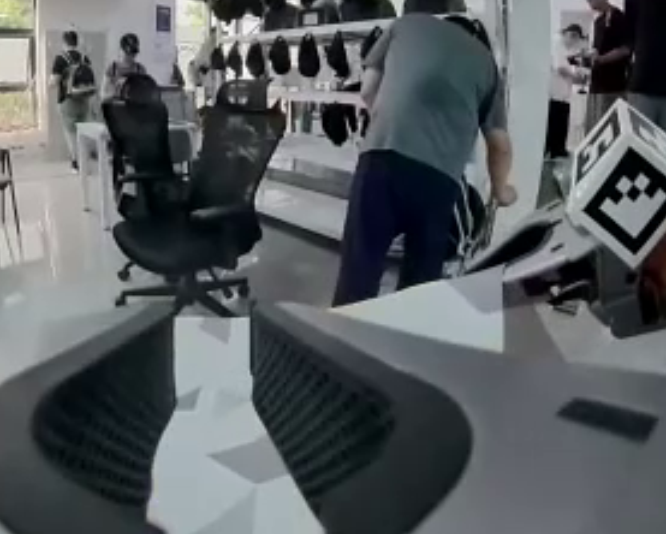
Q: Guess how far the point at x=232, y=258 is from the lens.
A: About 140.2cm
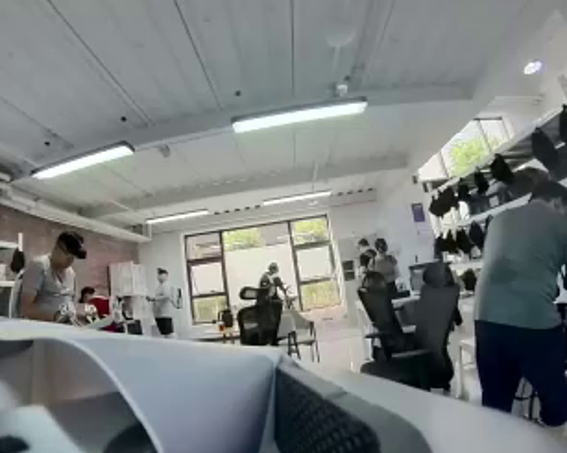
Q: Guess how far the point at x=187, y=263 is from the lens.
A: About 525.1cm
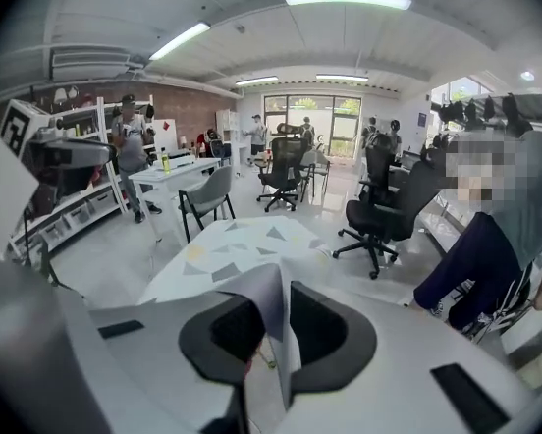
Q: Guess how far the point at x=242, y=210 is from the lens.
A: About 211.5cm
